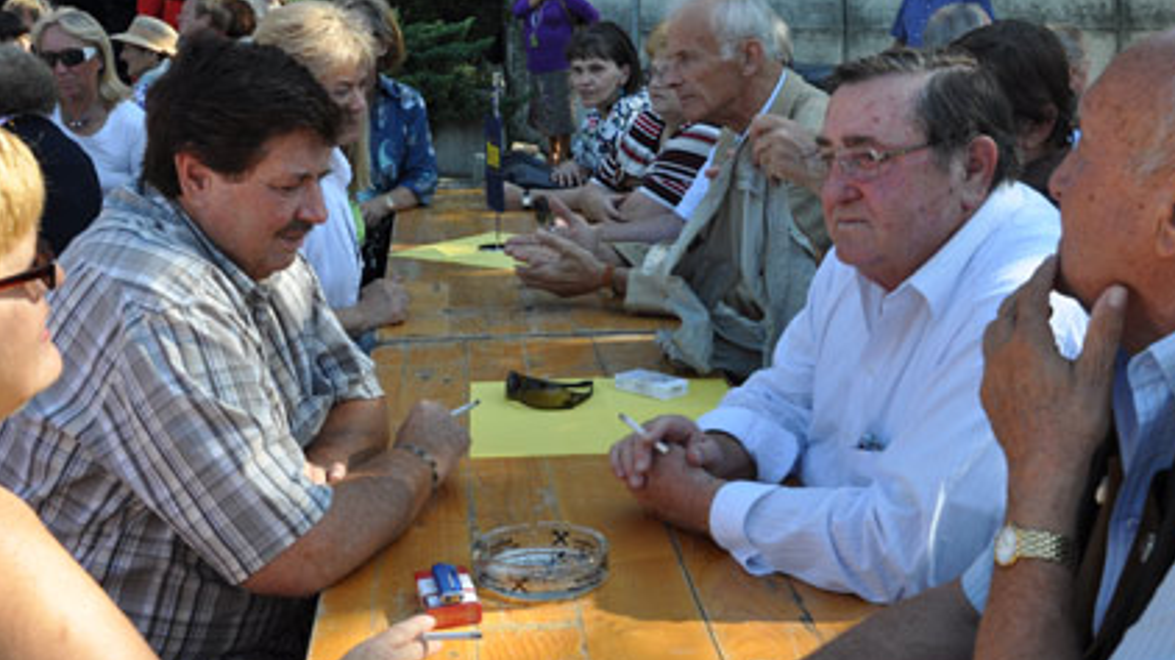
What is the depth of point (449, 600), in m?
1.931
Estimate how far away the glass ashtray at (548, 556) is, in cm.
207.6
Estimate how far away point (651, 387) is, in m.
3.053
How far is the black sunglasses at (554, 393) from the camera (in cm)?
293.6
